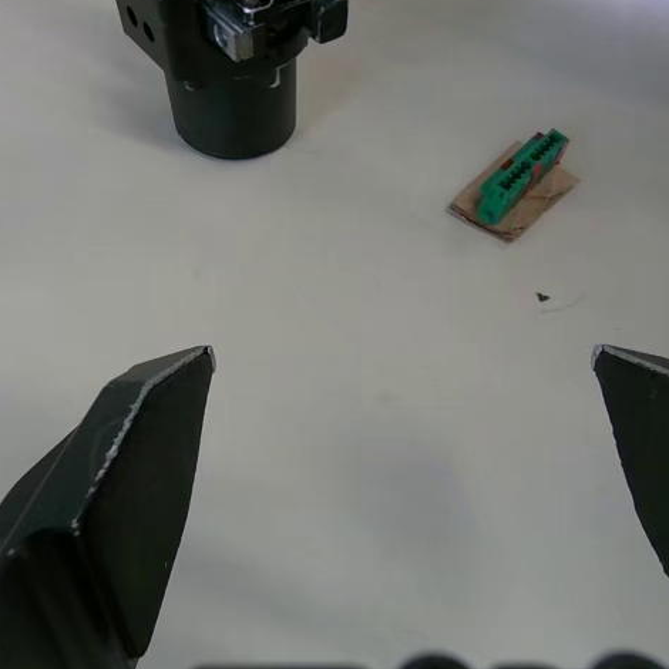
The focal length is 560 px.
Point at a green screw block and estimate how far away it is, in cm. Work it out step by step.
Location: (534, 161)
Edges: (507, 162), (532, 187)
Size in pixels = √((532 − 507)² + (187 − 162)²) = 35 px
Real size ≈ 1.4 cm
Depth = focal length × real size ÷ size in pixels = 560 × 1.4 ÷ 35 = 22.4 cm
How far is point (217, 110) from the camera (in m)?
0.19
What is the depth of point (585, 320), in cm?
19.1
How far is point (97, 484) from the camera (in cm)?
6.1
